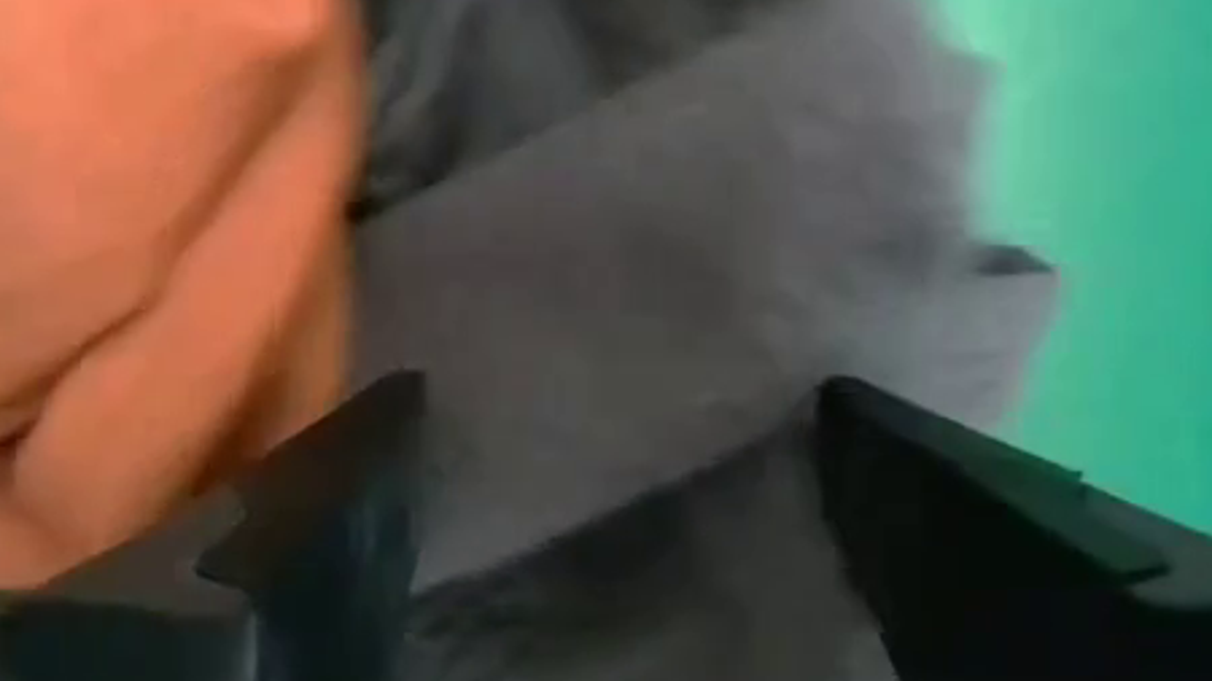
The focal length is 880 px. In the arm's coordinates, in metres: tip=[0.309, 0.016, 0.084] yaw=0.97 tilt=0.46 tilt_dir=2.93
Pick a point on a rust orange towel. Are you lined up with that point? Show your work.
Rust orange towel: at (14, 57)
Spot straight below the gripper: (628, 410)
Offset right in the picture: about -0.060 m
Offset up in the picture: about 0.038 m
Picture right, in the arm's axes = (cos(yaw), sin(yaw)) = (cos(0.97), sin(0.97)) = (0.565, 0.825)
Picture up, in the arm's axes = (-sin(yaw), cos(yaw)) = (-0.825, 0.565)
Move = offset right * picture right + offset up * picture up = -0.060 * (0.565, 0.825) + 0.038 * (-0.825, 0.565) = (-0.065, -0.028) m
Target = tip + move = (0.309, 0.016) + (-0.065, -0.028) = (0.244, -0.012) m
Length of the move = sqrt((-0.065)^2 + (-0.028)^2) = 0.071 m
Lined up (within 0.02 m)? 0.071 >= 0.02, so no
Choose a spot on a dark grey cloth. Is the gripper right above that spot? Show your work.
Dark grey cloth: at (669, 240)
Spot straight below the gripper: (628, 410)
Offset right in the picture: about 0.005 m
Offset up in the picture: about 0.021 m
Picture right, in the arm's axes = (cos(yaw), sin(yaw)) = (cos(0.97), sin(0.97)) = (0.565, 0.825)
Picture up, in the arm's axes = (-sin(yaw), cos(yaw)) = (-0.825, 0.565)
Move = offset right * picture right + offset up * picture up = 0.005 * (0.565, 0.825) + 0.021 * (-0.825, 0.565) = (-0.015, 0.016) m
Target = tip + move = (0.309, 0.016) + (-0.015, 0.016) = (0.294, 0.032) m
Length of the move = sqrt((-0.015)^2 + 0.016^2) = 0.022 m
Lined up (within 0.02 m)? 0.022 >= 0.02, so no
